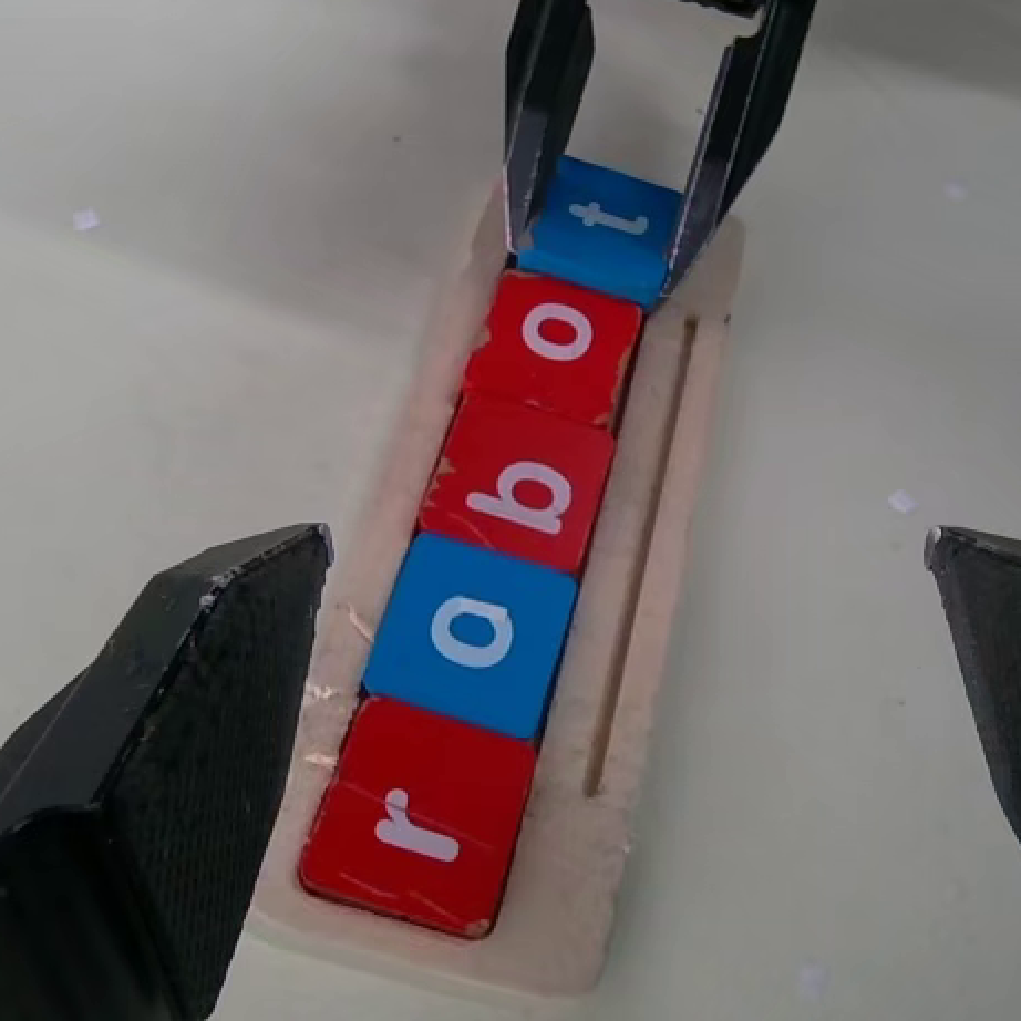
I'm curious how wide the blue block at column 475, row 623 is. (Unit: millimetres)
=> 31 millimetres.
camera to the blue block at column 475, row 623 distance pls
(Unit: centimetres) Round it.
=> 15 centimetres.
